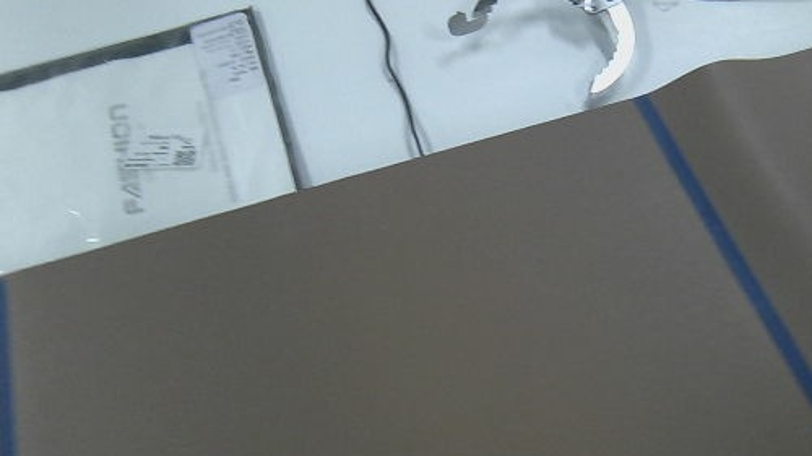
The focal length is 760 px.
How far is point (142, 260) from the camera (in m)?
0.439
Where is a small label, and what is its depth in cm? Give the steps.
Location: (224, 43)
Opposite edges: (198, 63), (256, 47)
Span in the image = sqrt((256 - 198)**2 + (63 - 47)**2) = 60 px
Physical span ~ 5.1 cm
Distance from the camera = focal length * physical span / span in the image = 760 * 5.1 / 60 = 64.6 cm
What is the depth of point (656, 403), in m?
0.386
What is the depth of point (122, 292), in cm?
42.9
